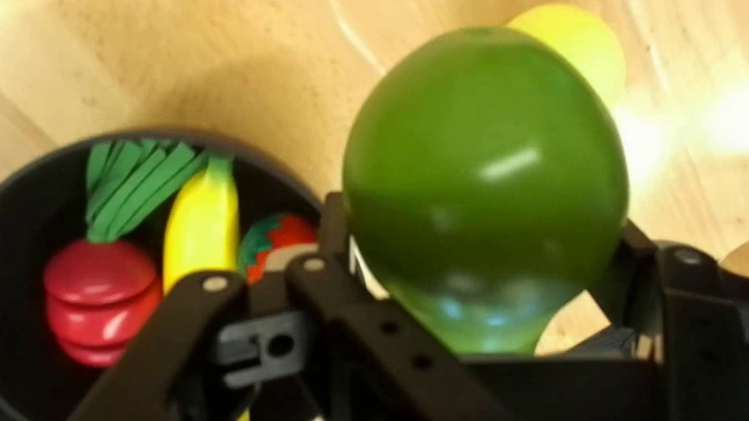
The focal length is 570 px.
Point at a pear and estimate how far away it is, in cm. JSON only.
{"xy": [486, 161], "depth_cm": 12.9}
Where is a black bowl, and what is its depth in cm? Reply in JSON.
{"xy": [7, 262], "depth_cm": 24.9}
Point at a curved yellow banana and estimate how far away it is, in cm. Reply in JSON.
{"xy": [201, 231], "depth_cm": 25.2}
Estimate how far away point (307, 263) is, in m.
0.123
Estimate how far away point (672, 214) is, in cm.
34.1
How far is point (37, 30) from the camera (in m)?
0.248
